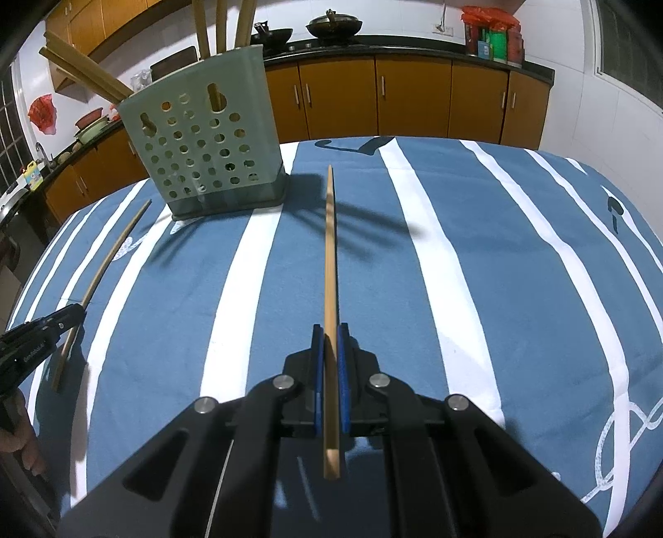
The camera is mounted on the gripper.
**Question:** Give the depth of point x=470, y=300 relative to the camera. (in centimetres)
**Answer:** Approx. 13.9 centimetres

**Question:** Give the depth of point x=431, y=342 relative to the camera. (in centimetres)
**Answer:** Approx. 12.6 centimetres

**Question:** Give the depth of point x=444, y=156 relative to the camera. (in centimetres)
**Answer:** Approx. 26.9 centimetres

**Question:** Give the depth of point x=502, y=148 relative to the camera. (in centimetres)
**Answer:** Approx. 29.4 centimetres

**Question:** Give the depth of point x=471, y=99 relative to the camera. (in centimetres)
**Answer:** Approx. 100.9 centimetres

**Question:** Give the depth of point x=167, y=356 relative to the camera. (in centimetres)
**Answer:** Approx. 13.2 centimetres

